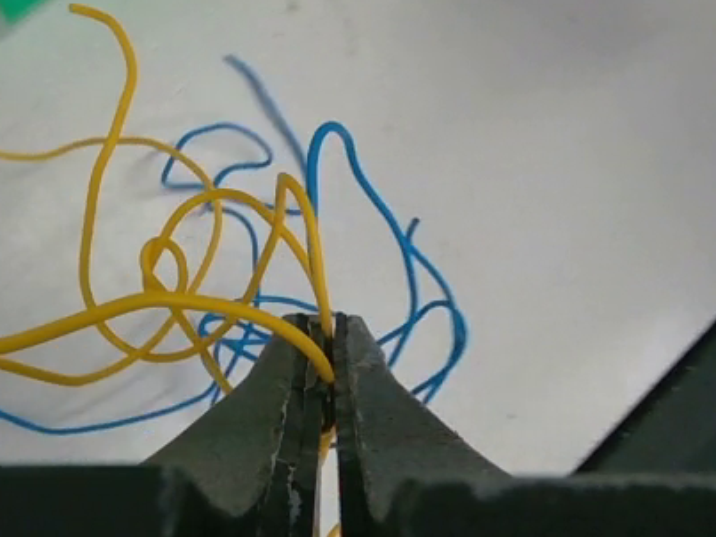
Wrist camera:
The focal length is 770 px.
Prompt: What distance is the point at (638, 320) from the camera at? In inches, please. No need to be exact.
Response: It's 15 in away.

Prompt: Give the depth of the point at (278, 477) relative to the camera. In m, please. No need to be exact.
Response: It's about 0.07 m away.

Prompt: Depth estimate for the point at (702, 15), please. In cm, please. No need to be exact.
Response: Maybe 40 cm.

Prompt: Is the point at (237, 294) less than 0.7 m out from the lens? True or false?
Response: True

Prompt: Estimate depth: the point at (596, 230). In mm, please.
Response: Looks like 362 mm.

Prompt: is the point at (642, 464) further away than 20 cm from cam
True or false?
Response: True

